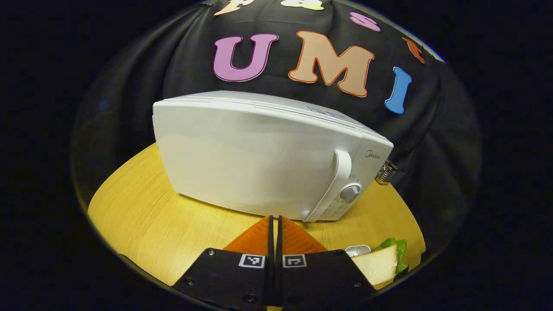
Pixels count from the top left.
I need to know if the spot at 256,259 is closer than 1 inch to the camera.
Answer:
no
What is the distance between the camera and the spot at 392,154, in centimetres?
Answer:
60.8 centimetres
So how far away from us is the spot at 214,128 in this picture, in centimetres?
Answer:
16.3 centimetres
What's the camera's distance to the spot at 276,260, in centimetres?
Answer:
6.5 centimetres
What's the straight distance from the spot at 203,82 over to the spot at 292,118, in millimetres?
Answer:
635 millimetres
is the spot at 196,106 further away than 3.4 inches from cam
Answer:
yes
